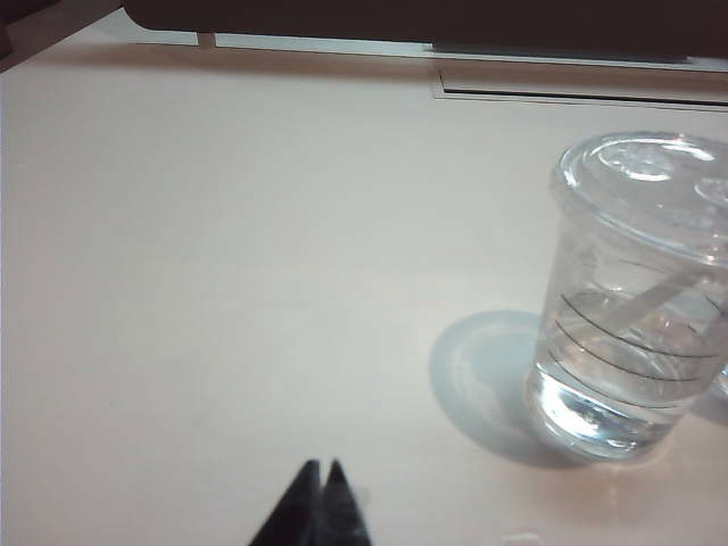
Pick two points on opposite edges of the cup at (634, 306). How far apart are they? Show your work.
Actual span ≈ 14.1 cm
Edges: (615, 459), (657, 133)
Apparent span = √((657 − 615)² + (459 − 133)²) = 329 px
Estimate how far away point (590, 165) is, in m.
0.189
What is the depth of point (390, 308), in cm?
30.8
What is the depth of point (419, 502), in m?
0.217
